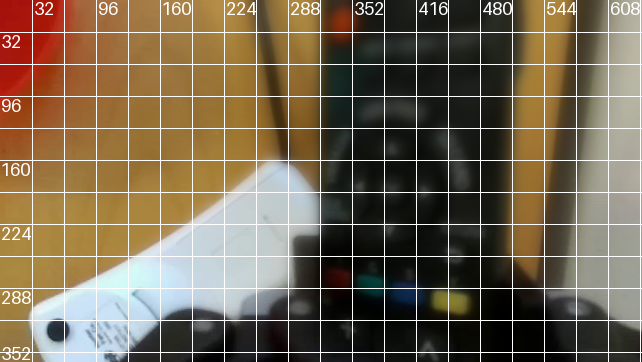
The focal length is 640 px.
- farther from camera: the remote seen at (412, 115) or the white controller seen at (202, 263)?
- the white controller
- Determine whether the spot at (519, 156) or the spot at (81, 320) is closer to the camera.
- the spot at (81, 320)
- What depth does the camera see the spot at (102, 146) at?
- 0.283 m
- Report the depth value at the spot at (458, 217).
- 0.135 m
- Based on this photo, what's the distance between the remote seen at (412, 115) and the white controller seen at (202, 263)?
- 0.154 m
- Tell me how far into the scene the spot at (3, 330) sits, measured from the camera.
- 0.286 m
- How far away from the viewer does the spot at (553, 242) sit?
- 0.315 m
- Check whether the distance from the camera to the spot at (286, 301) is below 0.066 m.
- nope
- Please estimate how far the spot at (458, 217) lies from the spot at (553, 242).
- 0.199 m
